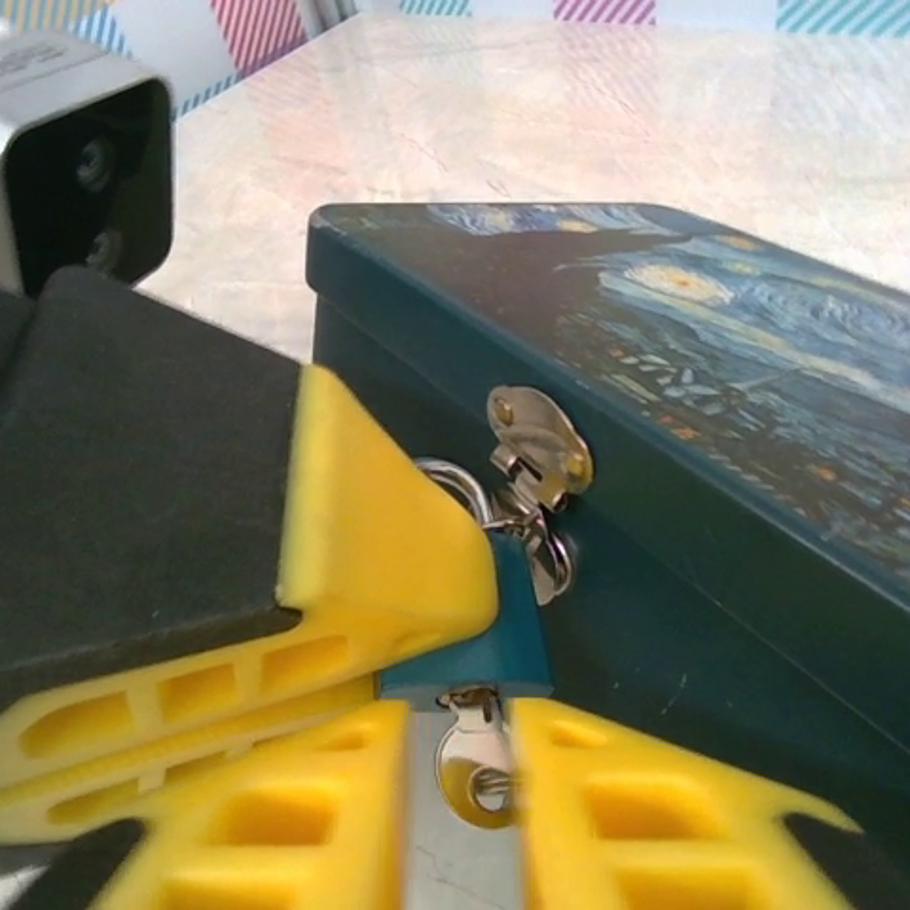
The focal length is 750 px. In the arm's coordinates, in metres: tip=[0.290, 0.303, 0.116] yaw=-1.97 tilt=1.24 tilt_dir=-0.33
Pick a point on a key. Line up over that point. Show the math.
Key: pixel (474, 766)
Where the gripper would land: (465, 749)
Offset right in the image: about 0.002 m
Offset up in the image: about -0.002 m
Image right, in the arm's axes = (cos(yaw), sin(yaw)) = (cos(-1.97), sin(-1.97)) = (-0.389, -0.921)
Image up, in the arm's axes = (-sin(yaw), cos(yaw)) = (0.921, -0.389)
Move = offset right * image right + offset up * image up = 0.002 * (-0.389, -0.921) + (-0.002) * (0.921, -0.389) = (-0.003, -0.001) m
Goal = tip + move = (0.290, 0.303) + (-0.003, -0.001) = (0.287, 0.302) m
Distance to move = sqrt((-0.003)^2 + (-0.001)^2) = 0.003 m
Lined up to begin with (within 0.02 m)? 0.003 < 0.02, so yes
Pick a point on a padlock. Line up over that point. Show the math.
Padlock: pixel (503, 636)
Where the gripper would land: (465, 749)
Offset right in the image: about 0.007 m
Offset up in the image: about 0.013 m
Image right, in the arm's axes = (cos(yaw), sin(yaw)) = (cos(-1.97), sin(-1.97)) = (-0.389, -0.921)
Image up, in the arm's axes = (-sin(yaw), cos(yaw)) = (0.921, -0.389)
Move = offset right * image right + offset up * image up = 0.007 * (-0.389, -0.921) + 0.013 * (0.921, -0.389) = (0.009, -0.012) m
Goal = tip + move = (0.290, 0.303) + (0.009, -0.012) = (0.299, 0.291) m
Distance to move = sqrt(0.009^2 + (-0.012)^2) = 0.015 m
Lined up to begin with (within 0.02 m)? 0.015 < 0.02, so yes
